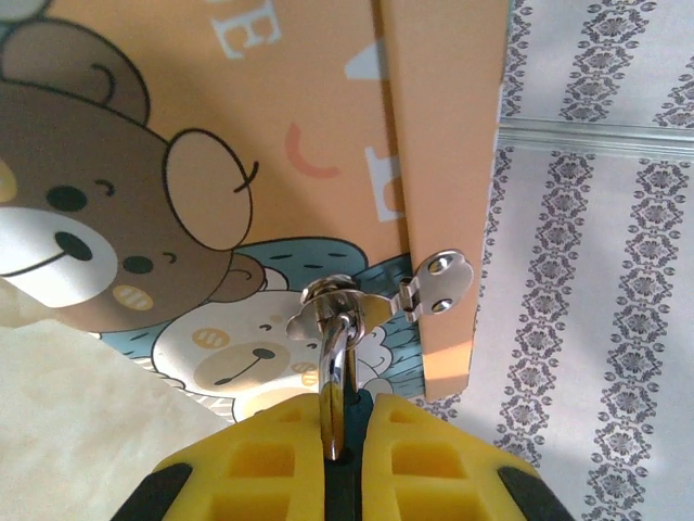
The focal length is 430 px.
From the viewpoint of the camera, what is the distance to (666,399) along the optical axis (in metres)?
0.607

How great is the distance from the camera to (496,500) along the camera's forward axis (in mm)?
55

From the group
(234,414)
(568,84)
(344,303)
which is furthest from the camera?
(568,84)

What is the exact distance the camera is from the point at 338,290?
0.079 metres

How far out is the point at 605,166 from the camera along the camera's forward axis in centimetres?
71.4

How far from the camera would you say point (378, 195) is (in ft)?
0.212

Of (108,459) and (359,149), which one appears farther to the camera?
(108,459)

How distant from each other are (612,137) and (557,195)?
0.124 m

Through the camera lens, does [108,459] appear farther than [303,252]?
Yes

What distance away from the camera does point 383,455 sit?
0.067 m

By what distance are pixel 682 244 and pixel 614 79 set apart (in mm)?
273

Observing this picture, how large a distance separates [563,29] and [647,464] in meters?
0.606

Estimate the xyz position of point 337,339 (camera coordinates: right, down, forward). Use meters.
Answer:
(0.000, 0.013, 0.074)

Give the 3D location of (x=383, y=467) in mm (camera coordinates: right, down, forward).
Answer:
(7, 30, 63)

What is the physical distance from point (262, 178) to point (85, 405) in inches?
5.92

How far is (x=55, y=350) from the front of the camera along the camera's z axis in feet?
0.484

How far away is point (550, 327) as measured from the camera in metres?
0.681

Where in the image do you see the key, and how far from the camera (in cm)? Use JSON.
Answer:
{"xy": [334, 370], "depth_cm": 7.1}
